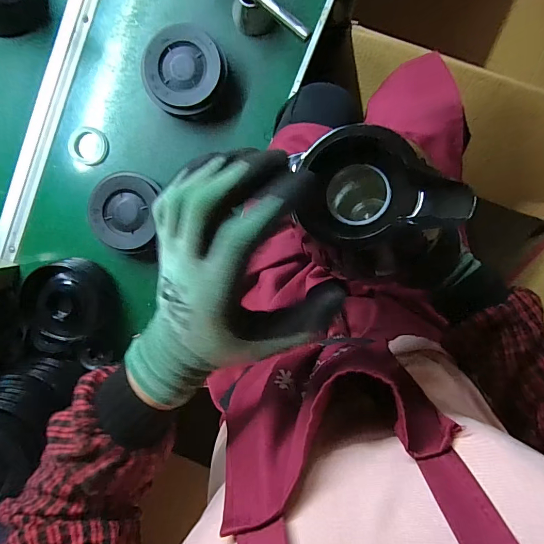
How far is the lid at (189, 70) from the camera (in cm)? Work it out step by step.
Endpoints: (184, 23), (184, 117)
Real size ≈ 13.5 cm
Apparent size = 117 − 23 = 94 px
Focal length ≈ 370 px
Distance = focal length × real size / apparent size = 370 × 13.5 / 94 = 53.1 cm
